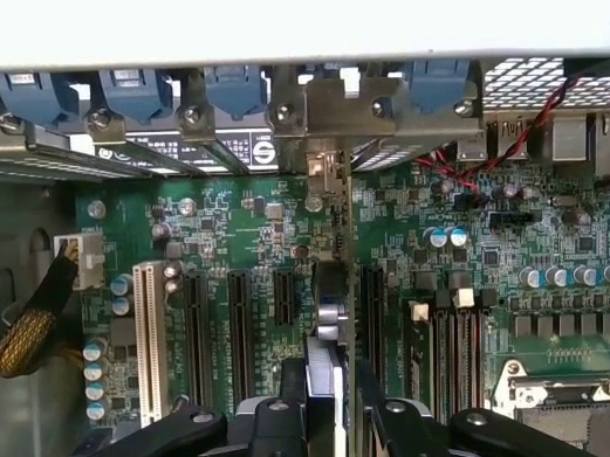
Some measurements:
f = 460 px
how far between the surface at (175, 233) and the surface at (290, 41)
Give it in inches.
6 in
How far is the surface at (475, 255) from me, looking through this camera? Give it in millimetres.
218 mm
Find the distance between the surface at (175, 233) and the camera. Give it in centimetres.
21 cm
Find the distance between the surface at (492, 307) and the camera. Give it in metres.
0.22 m
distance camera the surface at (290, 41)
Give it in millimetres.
61 mm
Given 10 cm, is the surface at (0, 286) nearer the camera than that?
No
